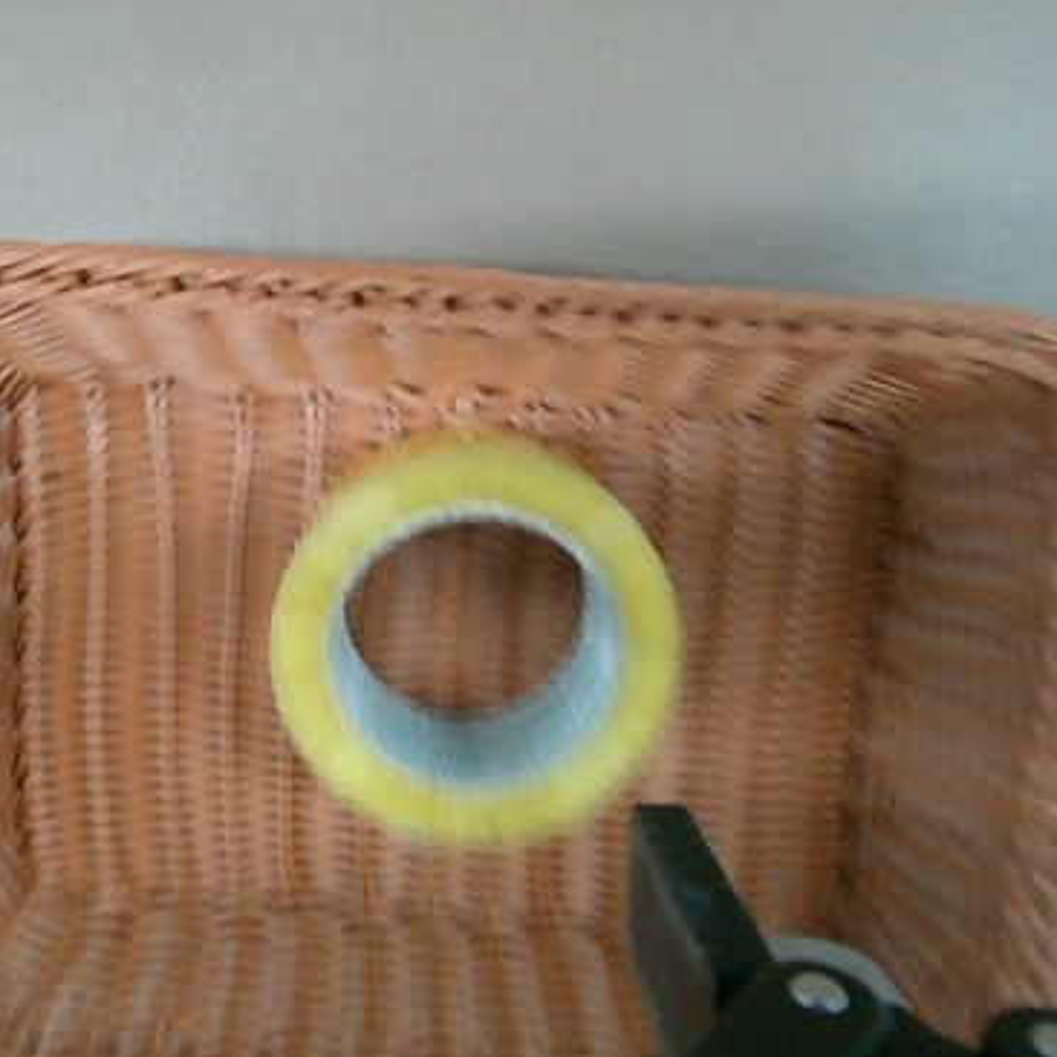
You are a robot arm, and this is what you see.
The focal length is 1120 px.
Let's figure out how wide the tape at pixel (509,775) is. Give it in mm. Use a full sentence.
To grasp the tape at pixel (509,775), the gripper must open about 112 millimeters.
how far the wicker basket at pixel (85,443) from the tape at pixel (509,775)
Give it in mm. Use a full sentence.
Going straight from the wicker basket at pixel (85,443) to the tape at pixel (509,775) covers 161 millimeters.
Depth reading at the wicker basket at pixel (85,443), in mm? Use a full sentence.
Judging by eye, the wicker basket at pixel (85,443) is 347 millimeters from the camera.
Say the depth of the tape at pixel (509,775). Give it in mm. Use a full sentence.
The tape at pixel (509,775) has a depth from the camera of 316 millimeters.
